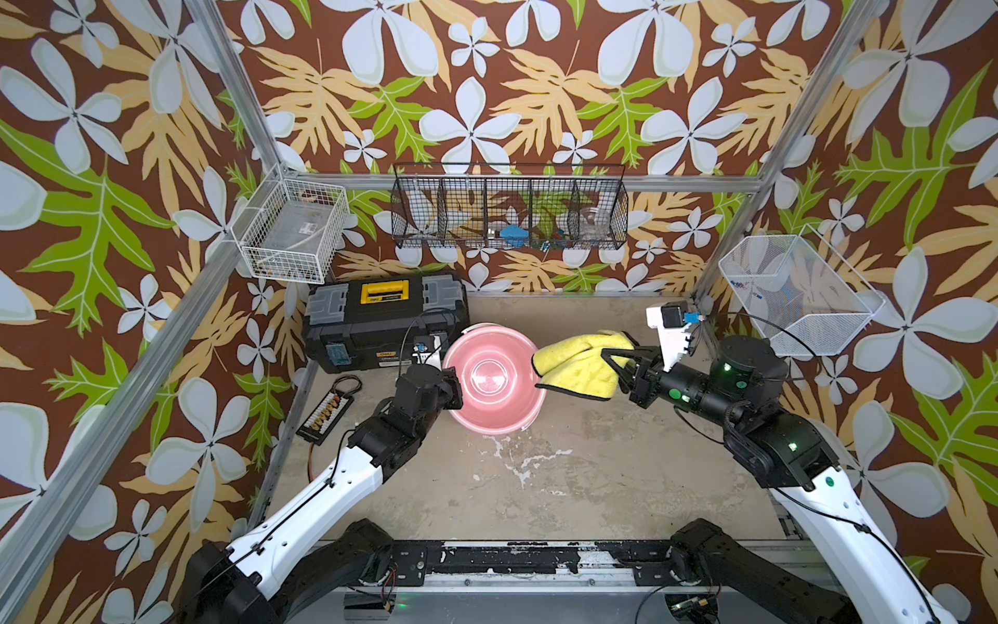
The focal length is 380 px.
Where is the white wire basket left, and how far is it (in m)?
(291, 230), 0.870 m
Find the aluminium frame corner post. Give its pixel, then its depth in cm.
(808, 109), 81.2 cm
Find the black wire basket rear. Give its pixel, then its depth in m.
(487, 205), 0.987 m
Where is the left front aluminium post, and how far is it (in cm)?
(102, 434), 49.4 cm
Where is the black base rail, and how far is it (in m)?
(653, 562), 0.759 m
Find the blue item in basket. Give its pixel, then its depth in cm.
(514, 235), 96.2 cm
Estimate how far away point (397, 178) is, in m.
0.93
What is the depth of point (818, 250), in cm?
79.2
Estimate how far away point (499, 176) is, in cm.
94.2
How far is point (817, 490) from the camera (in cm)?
41.1
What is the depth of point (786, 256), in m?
0.88
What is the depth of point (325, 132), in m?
0.87
